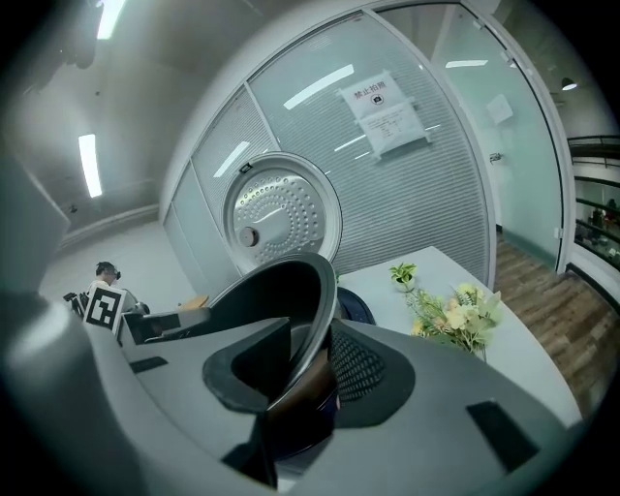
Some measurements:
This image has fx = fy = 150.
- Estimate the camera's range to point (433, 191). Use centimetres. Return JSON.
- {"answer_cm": 64.2}
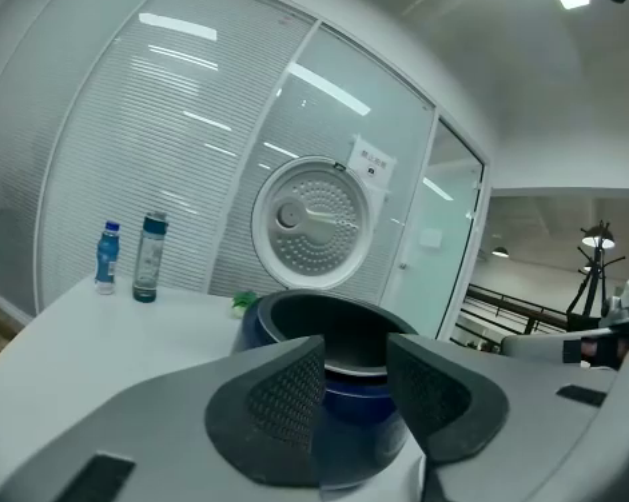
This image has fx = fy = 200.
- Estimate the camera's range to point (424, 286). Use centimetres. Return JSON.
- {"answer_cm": 207.0}
